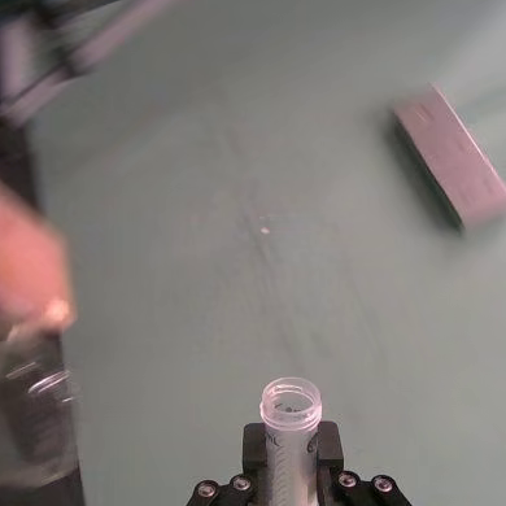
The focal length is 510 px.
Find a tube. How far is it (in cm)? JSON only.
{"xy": [289, 459], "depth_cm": 14.7}
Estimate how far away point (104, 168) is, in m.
1.003
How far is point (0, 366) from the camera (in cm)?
37.5
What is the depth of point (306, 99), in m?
0.957
